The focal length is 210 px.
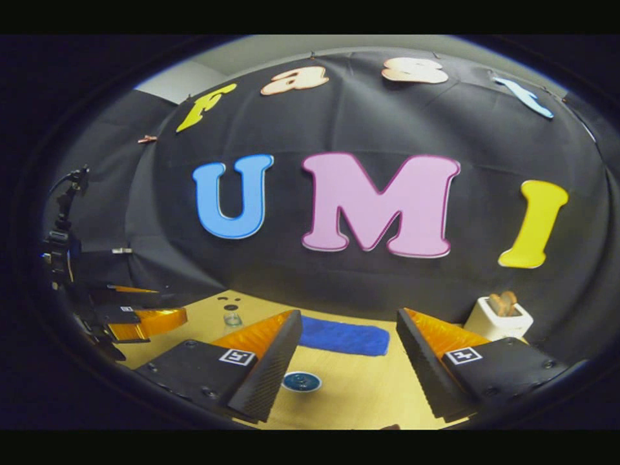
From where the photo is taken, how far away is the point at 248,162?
63.4 centimetres

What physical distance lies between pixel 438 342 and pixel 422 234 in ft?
1.408

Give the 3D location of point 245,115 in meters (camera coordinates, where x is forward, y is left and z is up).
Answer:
(0.617, 0.263, 0.479)

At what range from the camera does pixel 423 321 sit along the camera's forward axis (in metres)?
0.105

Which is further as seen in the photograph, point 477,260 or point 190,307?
point 190,307

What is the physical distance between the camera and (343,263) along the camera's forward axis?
0.550 m

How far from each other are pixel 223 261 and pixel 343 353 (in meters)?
0.552

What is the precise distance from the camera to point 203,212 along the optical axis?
716 mm

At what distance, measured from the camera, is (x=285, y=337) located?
107mm

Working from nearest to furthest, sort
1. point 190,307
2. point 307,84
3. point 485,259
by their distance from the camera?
point 485,259 → point 307,84 → point 190,307

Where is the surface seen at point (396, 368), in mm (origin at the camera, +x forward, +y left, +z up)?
(369, -195, -386)

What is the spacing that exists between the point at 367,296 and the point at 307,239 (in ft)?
0.819

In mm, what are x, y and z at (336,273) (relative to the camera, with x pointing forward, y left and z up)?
(565, -72, -131)

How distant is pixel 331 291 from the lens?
588 millimetres

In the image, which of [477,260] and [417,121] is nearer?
[477,260]

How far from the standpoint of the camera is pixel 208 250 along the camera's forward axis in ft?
2.466

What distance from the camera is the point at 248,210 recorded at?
2.115ft

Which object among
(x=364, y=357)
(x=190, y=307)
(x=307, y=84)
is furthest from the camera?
(x=190, y=307)

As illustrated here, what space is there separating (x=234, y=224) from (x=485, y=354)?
708 mm

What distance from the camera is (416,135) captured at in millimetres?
441

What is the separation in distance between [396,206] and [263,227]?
402 millimetres

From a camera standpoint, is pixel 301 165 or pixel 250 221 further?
pixel 250 221

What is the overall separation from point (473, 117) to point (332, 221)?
55.4 centimetres
